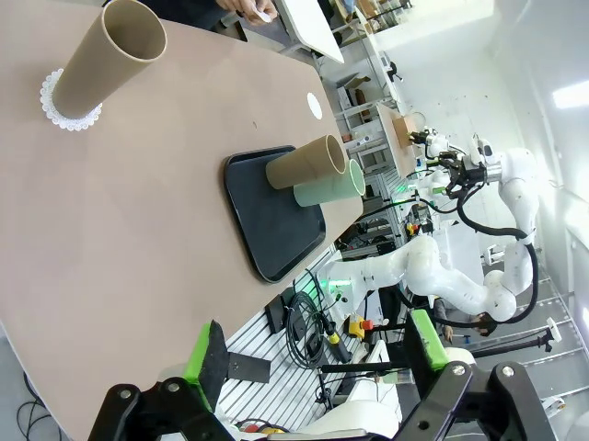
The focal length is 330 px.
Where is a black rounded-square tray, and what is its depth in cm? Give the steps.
Pixel: (281, 231)
Edge pixels: (255, 151), (296, 263)
Size in pixels = sqrt((296 - 255)**2 + (263 - 151)**2) = 119 px
Actual size ~ 26.2 cm
Distance = focal length * actual size / size in pixels = 330 * 26.2 / 119 = 72.7 cm
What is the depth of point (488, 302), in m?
0.934
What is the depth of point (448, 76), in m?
4.252
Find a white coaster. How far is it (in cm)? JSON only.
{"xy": [78, 124], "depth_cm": 36.3}
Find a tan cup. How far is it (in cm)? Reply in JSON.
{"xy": [125, 39], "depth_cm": 31.8}
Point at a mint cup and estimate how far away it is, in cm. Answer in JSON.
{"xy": [344, 186], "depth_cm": 72.8}
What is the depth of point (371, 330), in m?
1.299
